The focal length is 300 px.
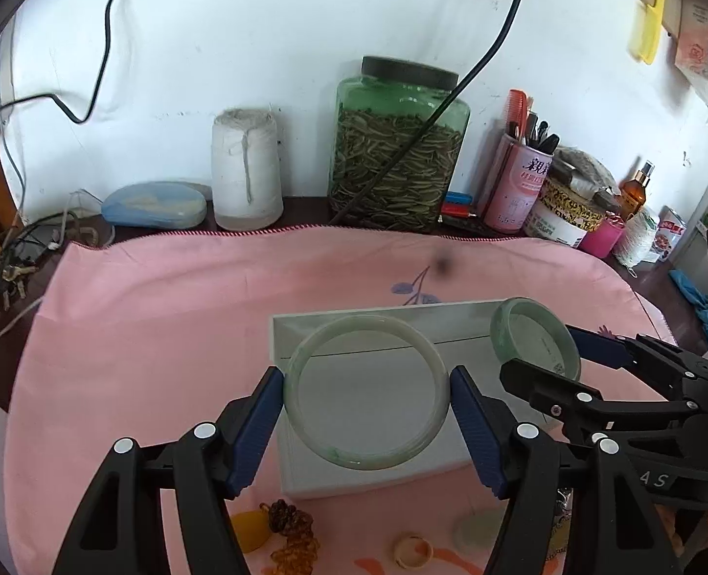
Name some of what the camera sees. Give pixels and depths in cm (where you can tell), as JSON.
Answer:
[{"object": "green glass jar", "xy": [371, 137]}, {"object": "pale green jade bangle", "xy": [313, 431]}, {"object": "white roll", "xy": [244, 167], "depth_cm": 23.9}, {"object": "small ring", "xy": [412, 550]}, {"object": "pink pen can", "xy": [516, 187], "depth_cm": 29.1}, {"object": "pink cloth", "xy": [147, 329], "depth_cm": 19.3}]

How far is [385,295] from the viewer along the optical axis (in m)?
0.245

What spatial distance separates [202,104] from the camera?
243 millimetres

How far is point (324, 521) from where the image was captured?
126 mm

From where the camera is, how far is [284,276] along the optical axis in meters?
0.230

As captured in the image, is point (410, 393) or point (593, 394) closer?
point (593, 394)

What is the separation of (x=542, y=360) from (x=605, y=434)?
0.123 meters

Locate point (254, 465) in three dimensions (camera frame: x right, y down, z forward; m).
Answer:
(-0.030, 0.052, 0.075)

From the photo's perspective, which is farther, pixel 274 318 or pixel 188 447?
pixel 274 318

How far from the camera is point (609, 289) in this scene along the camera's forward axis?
289mm

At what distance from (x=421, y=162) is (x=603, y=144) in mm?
342

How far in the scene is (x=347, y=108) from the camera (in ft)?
0.742

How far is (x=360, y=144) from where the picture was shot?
23.8 centimetres

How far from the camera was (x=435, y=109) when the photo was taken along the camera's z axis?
20.4 cm

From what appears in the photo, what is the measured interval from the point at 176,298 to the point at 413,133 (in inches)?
9.13

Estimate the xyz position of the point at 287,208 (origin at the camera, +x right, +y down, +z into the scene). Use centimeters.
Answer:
(-7.5, -8.8, 32.4)

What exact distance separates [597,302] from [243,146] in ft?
1.354

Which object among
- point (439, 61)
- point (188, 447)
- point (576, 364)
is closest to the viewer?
point (188, 447)
